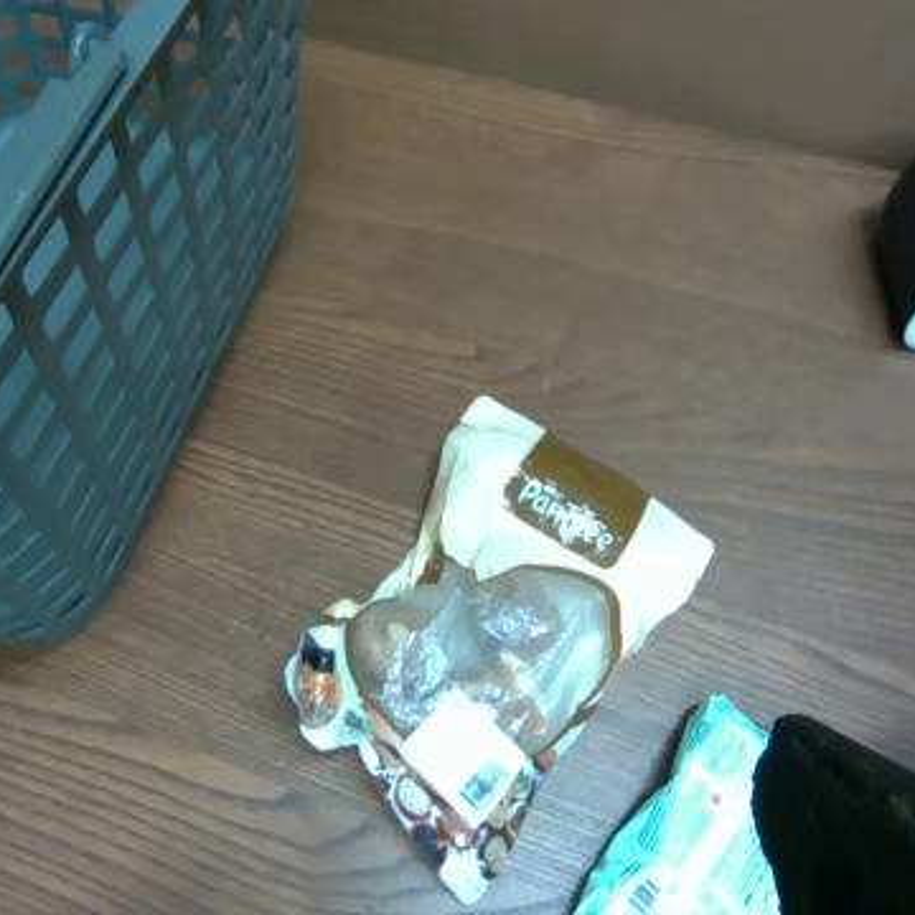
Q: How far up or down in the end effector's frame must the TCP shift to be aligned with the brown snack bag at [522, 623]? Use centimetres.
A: down: 18.0
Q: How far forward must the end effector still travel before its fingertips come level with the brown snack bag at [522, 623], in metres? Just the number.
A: 0.260
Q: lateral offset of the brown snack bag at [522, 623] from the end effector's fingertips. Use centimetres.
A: right: 8.0
